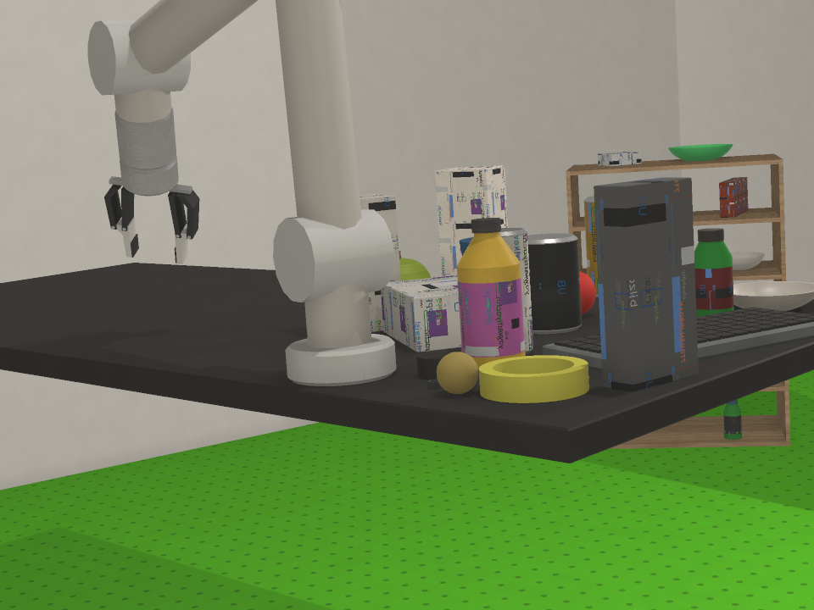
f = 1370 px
| depth difference (the surface at <511, 211> farther than the box at <646, 282>) | 328 centimeters |
| point-to-point distance the bottle at <490, 296>–the can at <554, 283> | 21 centimeters |
| straight-line distance the box at <646, 282> to the surface at <710, 322> | 27 centimeters |
| range the surface at <316, 352> to the surface at <275, 64> | 274 centimeters |
| farther from camera (the can at <554, 283> vs the surface at <185, 143>) | The surface at <185, 143> |
| measured depth of the bottle at <490, 296> | 137 centimeters |
| Distance (the surface at <602, 256>, the surface at <185, 143>) | 275 centimeters |
